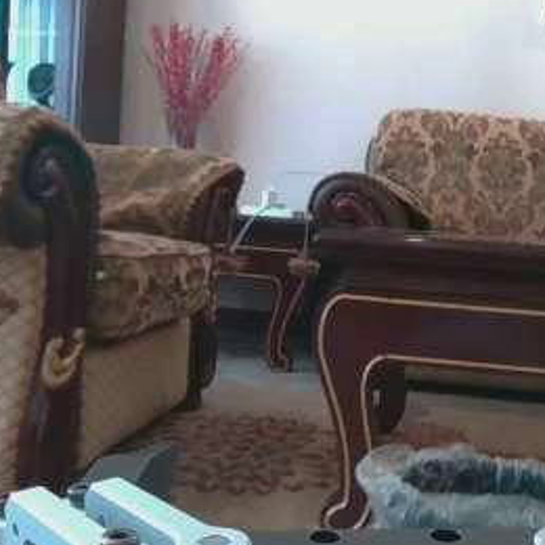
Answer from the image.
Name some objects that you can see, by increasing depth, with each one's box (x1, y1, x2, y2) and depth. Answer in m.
beige cushion: [90, 231, 212, 342], 1.554 m
wooden side table: [218, 212, 319, 371], 2.709 m
red flower bouquet: [145, 23, 245, 149], 3.421 m

